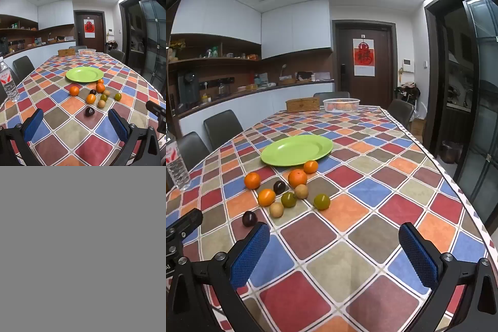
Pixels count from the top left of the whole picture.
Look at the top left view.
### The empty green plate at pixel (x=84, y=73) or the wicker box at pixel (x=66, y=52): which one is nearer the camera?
the empty green plate

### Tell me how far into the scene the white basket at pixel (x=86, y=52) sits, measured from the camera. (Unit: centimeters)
about 99.6 cm

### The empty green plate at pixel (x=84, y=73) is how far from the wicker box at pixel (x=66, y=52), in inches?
about 29.8 in

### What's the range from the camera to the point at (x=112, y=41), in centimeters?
about 204.6 cm

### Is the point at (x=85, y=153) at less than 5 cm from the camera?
no

